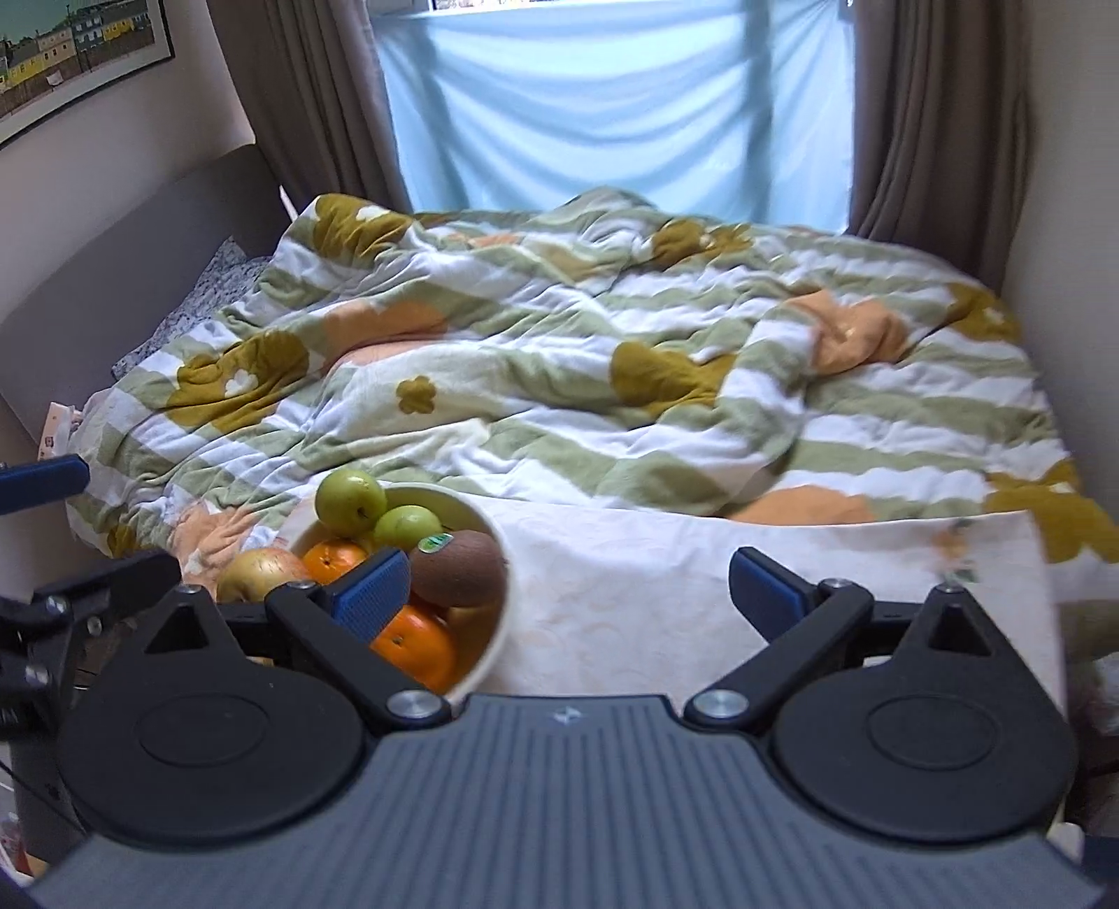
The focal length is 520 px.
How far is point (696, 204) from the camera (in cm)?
131.8
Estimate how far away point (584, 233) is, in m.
1.074
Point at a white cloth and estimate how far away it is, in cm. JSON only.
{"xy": [619, 600], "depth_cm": 33.3}
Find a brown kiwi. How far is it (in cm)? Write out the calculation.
Location: (456, 569)
Edge pixels: (454, 532), (461, 607)
Size in pixels = √((461 - 454)² + (607 - 532)²) = 75 px
Physical size ≈ 4.7 cm
Distance = focal length · physical size / size in pixels = 520 · 4.7 / 75 = 32.6 cm
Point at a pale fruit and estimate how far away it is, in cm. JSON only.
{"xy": [351, 503], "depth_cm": 34.1}
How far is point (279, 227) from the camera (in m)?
1.369
